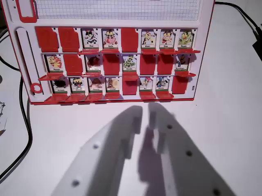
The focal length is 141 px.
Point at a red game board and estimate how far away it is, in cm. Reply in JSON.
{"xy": [114, 61], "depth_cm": 24.1}
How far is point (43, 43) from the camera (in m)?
0.22
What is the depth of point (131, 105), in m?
0.28
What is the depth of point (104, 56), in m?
0.24
